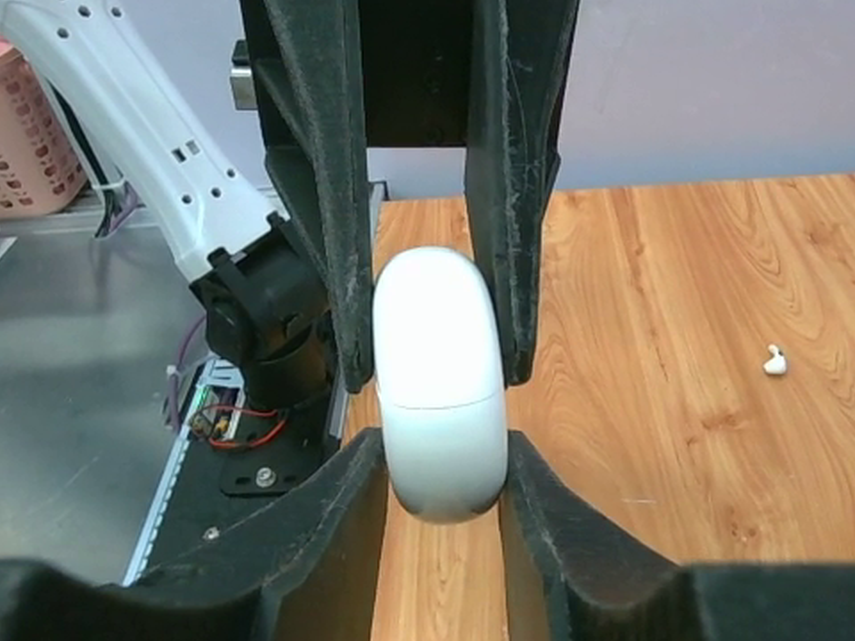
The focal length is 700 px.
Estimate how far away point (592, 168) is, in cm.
75.7
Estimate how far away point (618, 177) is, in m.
0.77
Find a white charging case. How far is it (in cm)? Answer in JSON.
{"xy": [439, 381], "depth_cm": 10.5}
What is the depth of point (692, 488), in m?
0.47
